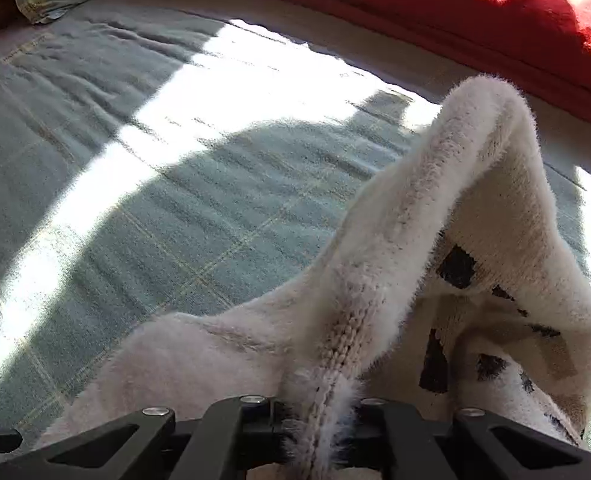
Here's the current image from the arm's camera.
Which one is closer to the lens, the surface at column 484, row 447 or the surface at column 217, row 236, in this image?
the surface at column 484, row 447
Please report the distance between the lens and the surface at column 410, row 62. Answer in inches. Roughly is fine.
23 in
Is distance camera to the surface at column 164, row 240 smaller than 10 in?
no
